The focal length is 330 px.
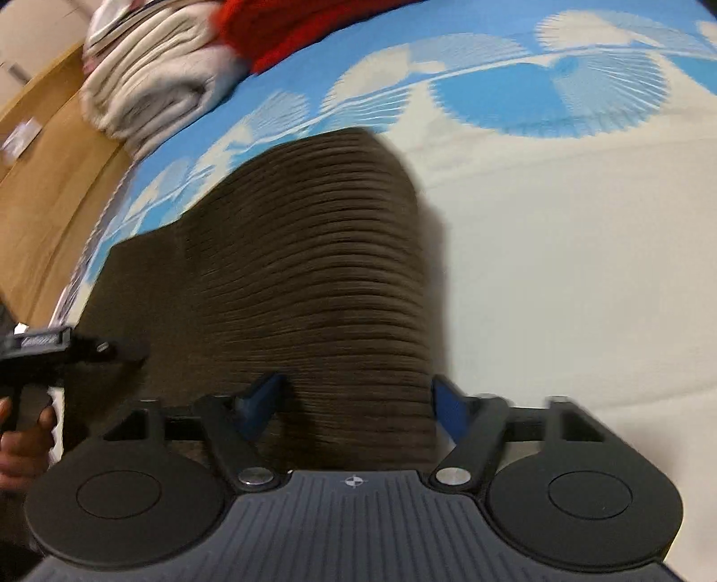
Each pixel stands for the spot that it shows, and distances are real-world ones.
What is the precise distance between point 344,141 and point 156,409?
0.151 m

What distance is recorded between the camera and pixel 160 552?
3.3 cm

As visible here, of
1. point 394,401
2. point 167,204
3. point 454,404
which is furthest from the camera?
point 167,204

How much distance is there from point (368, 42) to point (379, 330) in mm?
600

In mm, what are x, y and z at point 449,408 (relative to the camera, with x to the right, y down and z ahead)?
(31, 36, 107)

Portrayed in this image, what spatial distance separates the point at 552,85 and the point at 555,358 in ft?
0.905

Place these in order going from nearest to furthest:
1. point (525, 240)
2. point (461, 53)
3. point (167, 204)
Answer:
point (525, 240) < point (461, 53) < point (167, 204)

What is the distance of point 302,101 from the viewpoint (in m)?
0.459

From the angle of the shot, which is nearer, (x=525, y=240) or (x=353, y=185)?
(x=353, y=185)

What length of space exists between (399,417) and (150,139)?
1.178m

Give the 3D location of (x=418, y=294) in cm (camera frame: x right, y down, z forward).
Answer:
(2.6, -0.3, 14.5)

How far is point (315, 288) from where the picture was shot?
14.7 centimetres

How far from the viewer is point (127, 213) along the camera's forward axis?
2.331ft

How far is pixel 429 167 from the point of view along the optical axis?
0.265 metres

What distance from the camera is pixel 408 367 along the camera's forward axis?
5.07 inches

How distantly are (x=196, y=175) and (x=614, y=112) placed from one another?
0.625 meters

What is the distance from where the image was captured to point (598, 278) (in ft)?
0.528

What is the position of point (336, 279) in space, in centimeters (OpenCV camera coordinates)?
(-0.9, -0.9, 14.4)

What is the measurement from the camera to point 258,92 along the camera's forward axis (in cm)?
60.4

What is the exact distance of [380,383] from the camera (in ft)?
0.417

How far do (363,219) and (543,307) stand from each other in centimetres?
11.4

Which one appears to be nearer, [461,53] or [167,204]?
[461,53]
